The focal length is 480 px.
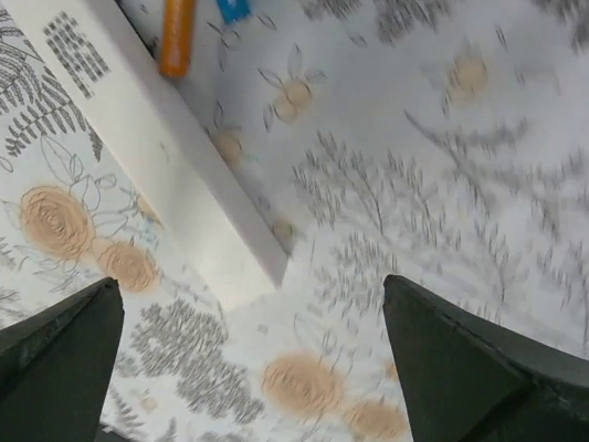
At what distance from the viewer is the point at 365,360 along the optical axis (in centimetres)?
23.0

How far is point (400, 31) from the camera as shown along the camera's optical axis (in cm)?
16.9

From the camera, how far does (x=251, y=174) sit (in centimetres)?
19.9

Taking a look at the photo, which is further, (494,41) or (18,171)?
(18,171)

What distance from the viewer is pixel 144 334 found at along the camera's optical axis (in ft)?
0.806

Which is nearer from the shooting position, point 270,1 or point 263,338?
point 270,1

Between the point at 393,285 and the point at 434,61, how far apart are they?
82 millimetres

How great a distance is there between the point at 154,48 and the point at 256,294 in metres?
0.106

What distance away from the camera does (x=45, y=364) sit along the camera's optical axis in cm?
9.1

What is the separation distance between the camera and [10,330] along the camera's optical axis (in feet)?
0.308

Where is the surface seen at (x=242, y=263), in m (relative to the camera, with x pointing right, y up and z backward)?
(-0.021, -0.017, -0.190)

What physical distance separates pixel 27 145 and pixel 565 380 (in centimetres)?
22.1

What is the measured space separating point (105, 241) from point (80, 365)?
12.6 centimetres

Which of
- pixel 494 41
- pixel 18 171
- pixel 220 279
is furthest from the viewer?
pixel 18 171

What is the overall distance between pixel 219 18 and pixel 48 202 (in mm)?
121

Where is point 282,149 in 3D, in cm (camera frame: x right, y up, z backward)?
(-0.5, 2.9, -19.3)

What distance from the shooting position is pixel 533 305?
0.205 m

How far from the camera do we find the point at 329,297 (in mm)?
218

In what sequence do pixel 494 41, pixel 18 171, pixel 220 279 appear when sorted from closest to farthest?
1. pixel 494 41
2. pixel 220 279
3. pixel 18 171

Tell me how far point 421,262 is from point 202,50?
0.123 meters

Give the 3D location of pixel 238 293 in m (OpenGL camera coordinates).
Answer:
(-0.023, -0.030, -0.195)

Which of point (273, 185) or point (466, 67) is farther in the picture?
point (273, 185)

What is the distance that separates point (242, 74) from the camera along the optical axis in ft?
0.599
